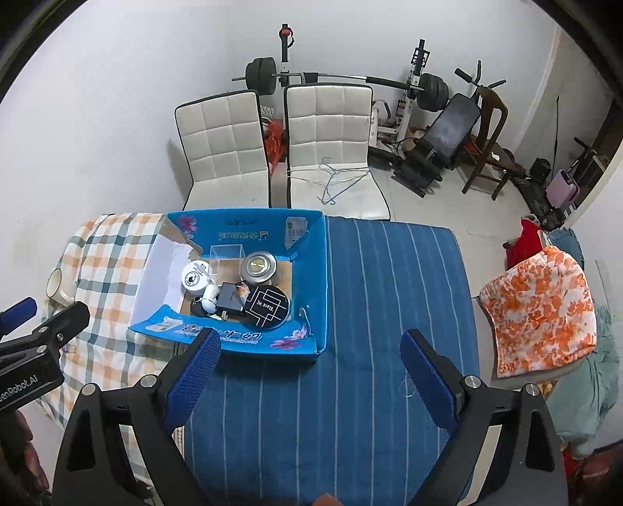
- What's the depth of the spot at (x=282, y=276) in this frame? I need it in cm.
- about 48.8 cm
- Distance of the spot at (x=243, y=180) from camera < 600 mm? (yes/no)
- no
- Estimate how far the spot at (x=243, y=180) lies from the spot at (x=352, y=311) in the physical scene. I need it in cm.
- about 90.7 cm
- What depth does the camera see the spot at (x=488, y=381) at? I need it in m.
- about 0.615 m
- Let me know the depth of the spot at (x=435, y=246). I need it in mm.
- about 534 mm
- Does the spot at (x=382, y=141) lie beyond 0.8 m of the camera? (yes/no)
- yes
